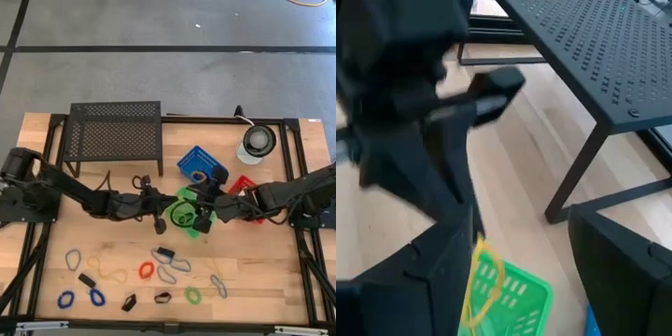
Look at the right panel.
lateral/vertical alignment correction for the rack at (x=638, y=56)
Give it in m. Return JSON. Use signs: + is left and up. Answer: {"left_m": -0.140, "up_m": 0.053}
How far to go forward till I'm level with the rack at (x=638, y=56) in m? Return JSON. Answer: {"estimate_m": 0.248}
